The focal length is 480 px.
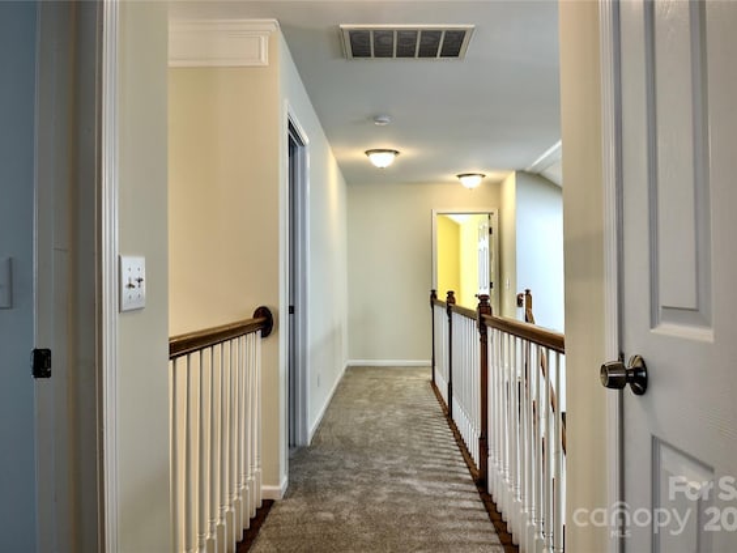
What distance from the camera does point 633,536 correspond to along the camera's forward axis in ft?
2.99

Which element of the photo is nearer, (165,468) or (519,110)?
(165,468)

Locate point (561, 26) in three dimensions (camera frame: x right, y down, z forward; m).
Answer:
(0.57, -0.74, 1.40)

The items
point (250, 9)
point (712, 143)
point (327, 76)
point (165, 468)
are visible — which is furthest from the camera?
point (327, 76)

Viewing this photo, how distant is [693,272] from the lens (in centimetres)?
74

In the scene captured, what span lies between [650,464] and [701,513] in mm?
135

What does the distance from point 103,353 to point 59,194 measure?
1.00 feet

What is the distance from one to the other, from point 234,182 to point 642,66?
2099 mm

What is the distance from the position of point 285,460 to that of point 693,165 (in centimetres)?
243

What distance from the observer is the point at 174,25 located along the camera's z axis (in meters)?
2.54

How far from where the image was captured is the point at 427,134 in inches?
173

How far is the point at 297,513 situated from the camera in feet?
7.66

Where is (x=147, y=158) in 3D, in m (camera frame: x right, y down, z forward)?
(-0.52, -0.28, 1.14)

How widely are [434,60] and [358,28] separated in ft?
1.98

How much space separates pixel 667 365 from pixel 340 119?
358cm

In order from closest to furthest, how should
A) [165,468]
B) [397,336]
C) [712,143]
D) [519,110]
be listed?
1. [712,143]
2. [165,468]
3. [519,110]
4. [397,336]

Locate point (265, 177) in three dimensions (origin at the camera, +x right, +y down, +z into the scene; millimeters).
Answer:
(-540, -525, 2554)

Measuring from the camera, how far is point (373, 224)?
6553 millimetres

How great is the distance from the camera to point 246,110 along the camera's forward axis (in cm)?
257

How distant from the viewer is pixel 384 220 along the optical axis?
6559mm

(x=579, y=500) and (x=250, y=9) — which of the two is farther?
(x=250, y=9)

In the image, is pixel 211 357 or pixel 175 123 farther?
pixel 175 123

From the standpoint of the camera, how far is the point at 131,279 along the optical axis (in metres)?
1.03
